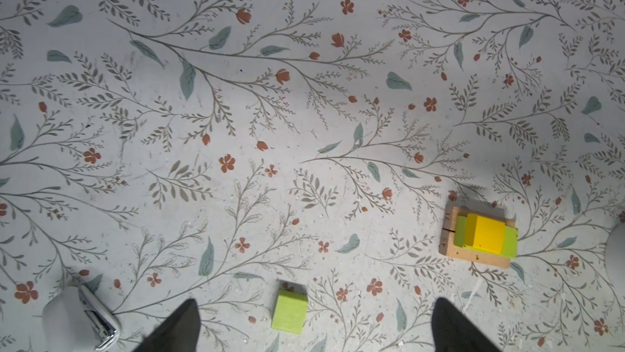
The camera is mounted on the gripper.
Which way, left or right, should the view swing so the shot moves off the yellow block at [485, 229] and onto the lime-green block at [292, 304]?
left
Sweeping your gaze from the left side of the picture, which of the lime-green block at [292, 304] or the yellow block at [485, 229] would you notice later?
the yellow block
